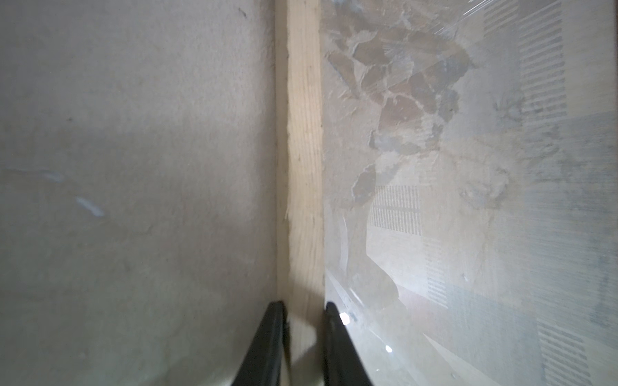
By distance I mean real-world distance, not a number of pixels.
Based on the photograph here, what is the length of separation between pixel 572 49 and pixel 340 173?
0.230 meters

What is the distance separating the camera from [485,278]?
0.152 m

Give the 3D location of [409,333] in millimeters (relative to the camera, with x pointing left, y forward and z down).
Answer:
(-54, 130, 71)

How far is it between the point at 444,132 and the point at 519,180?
74 millimetres

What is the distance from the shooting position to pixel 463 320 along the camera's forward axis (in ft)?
0.476

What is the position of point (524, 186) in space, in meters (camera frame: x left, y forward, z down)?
(-0.150, 0.166, -0.004)

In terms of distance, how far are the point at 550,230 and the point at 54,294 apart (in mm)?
281

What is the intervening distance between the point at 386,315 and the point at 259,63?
0.131m

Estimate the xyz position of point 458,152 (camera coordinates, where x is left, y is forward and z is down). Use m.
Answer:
(-0.090, 0.143, -0.023)

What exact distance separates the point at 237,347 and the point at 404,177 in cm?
11.0

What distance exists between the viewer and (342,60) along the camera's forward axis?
0.113 m

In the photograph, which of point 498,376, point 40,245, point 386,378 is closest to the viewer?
point 40,245

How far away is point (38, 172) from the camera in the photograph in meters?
0.073

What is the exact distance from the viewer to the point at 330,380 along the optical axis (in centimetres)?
7.6

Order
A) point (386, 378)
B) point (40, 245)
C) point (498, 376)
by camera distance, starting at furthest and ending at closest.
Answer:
point (498, 376) > point (386, 378) > point (40, 245)

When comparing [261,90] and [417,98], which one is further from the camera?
[417,98]

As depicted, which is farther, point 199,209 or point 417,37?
point 417,37

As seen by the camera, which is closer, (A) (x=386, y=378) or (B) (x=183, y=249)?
(B) (x=183, y=249)

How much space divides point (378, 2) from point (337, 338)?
5.80 inches

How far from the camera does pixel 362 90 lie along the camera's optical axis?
117 mm

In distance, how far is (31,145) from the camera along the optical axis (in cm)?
7.2

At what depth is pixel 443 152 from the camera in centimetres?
13.8

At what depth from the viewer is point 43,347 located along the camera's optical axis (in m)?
0.075
